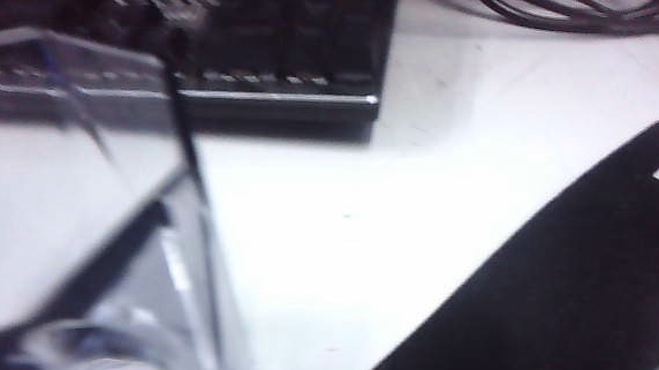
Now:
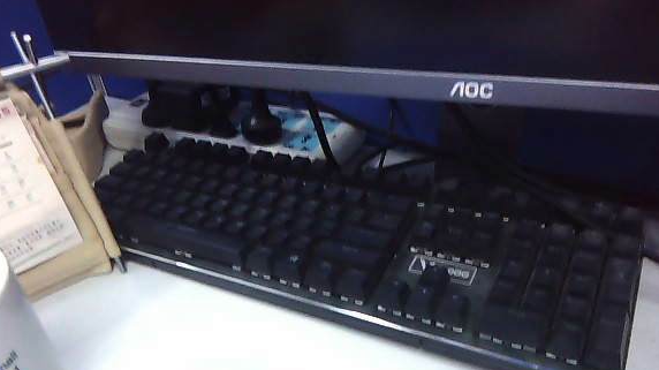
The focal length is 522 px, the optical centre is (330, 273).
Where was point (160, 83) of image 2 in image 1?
out of view
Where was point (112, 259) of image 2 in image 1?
out of view
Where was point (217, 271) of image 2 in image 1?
out of view
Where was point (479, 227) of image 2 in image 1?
out of view
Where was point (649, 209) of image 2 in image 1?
out of view
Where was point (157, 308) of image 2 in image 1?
out of view
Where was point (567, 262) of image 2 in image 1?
out of view
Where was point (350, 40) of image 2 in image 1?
out of view
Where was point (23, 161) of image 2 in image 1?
out of view
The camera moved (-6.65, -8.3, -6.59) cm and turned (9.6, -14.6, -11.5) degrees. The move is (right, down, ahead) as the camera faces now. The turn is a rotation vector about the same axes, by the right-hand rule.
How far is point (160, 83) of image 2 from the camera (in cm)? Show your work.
Match in image 1: out of view, so can't triangulate
Depth by eye ≈ 51.5 cm
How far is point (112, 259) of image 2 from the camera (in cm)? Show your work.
Match in image 1: out of view, so can't triangulate
Depth by eye ≈ 42.5 cm
